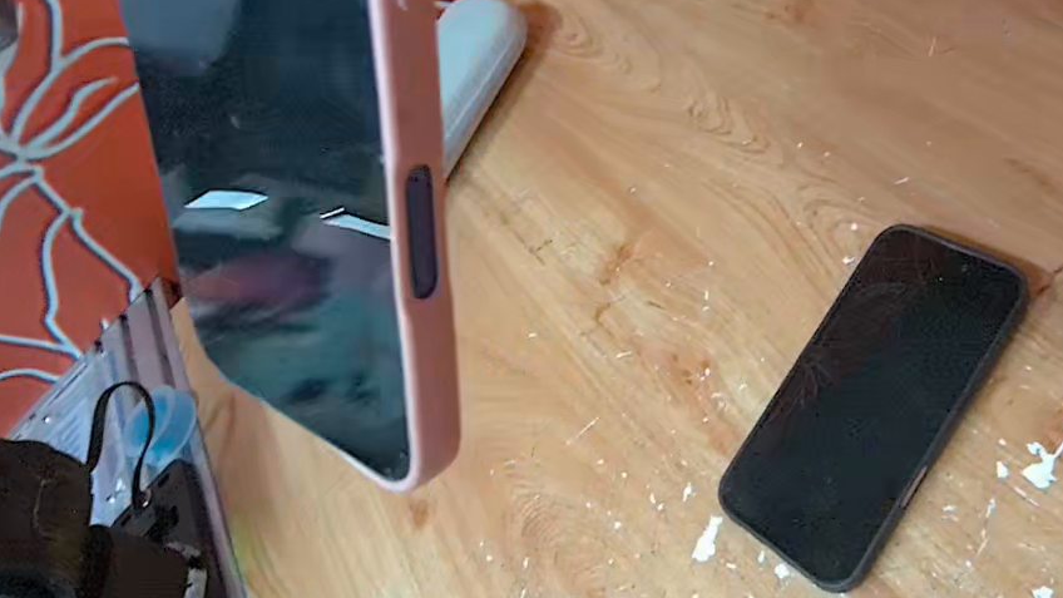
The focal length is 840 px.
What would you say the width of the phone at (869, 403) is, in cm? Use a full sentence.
The phone at (869, 403) has a width of 7 cm.
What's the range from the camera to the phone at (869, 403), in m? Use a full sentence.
In camera coordinates, the phone at (869, 403) has a depth of 0.36 m.
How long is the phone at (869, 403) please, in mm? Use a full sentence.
Taking its longest dimension, the phone at (869, 403) measures about 151 mm.
